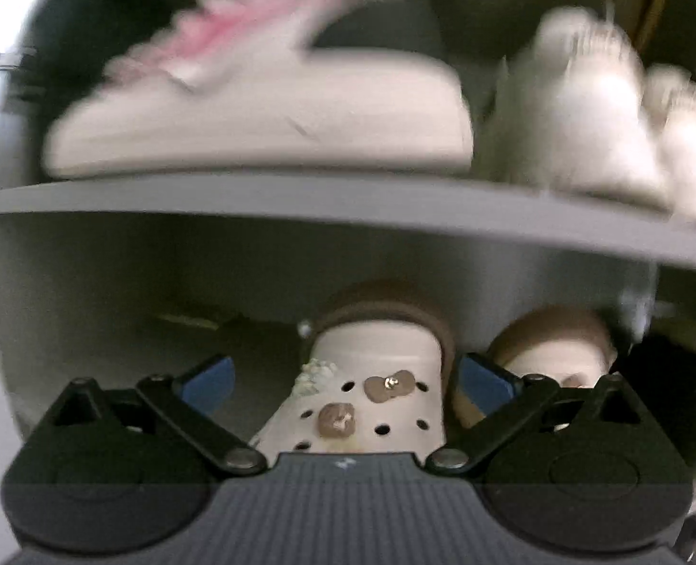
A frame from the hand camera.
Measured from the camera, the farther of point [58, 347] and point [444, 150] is point [58, 347].
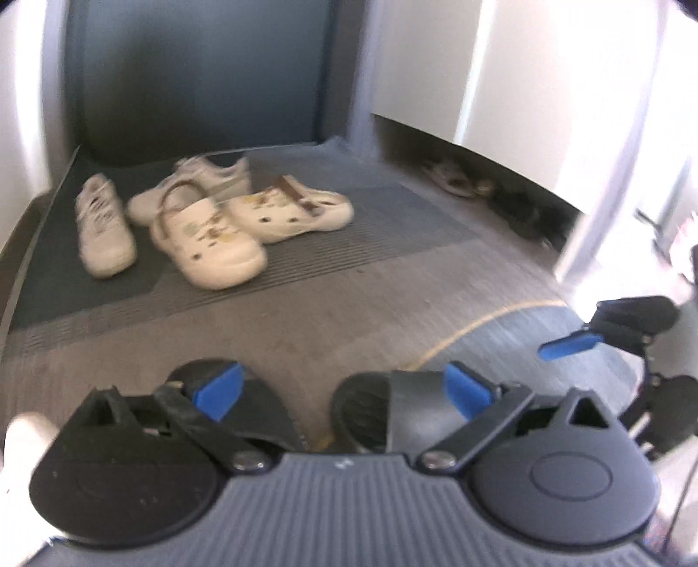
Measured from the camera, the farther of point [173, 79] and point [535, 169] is point [173, 79].
